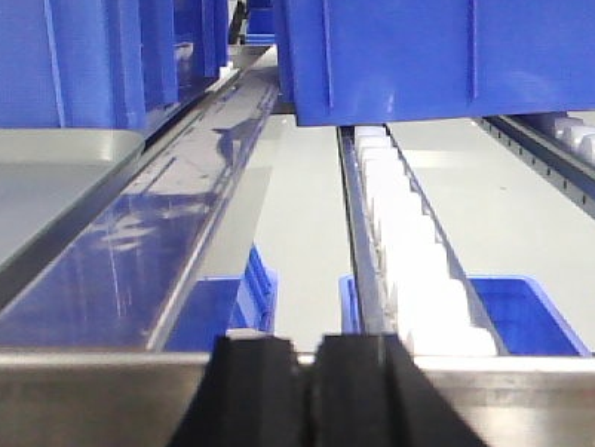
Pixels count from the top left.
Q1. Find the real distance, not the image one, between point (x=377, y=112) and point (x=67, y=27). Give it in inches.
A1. 9.1 inches

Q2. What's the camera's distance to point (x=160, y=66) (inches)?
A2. 19.3 inches

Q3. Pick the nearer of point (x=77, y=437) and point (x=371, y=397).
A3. Point (x=371, y=397)

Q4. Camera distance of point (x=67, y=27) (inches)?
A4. 14.8 inches

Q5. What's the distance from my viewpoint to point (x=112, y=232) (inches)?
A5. 10.1 inches

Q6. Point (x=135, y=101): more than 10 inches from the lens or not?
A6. Yes

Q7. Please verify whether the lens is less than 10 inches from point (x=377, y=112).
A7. No

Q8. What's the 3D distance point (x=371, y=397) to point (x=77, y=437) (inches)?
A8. 3.3 inches

